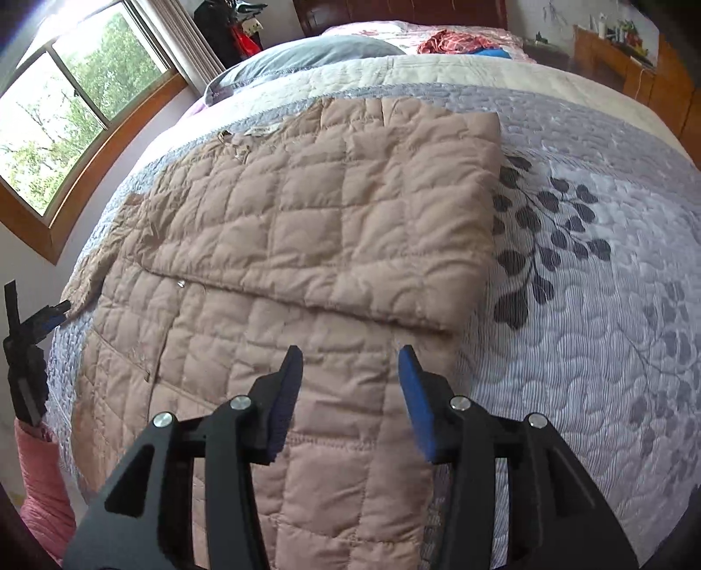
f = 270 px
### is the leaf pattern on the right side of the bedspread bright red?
No, it's dark grey.

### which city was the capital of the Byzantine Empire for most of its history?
Constantinople was the Byzantine capital for most of its history.

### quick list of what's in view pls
A folded beige quilted garment on a grey patterned bedspread, black grippers, a pink sleeve, a window with a curtain, a pillow, a headboard and some wooden furniture.

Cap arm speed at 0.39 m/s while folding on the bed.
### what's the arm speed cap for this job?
0.39 m/s

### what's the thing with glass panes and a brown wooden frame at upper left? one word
Window

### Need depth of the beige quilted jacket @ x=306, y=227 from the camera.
Approximately 191 millimeters

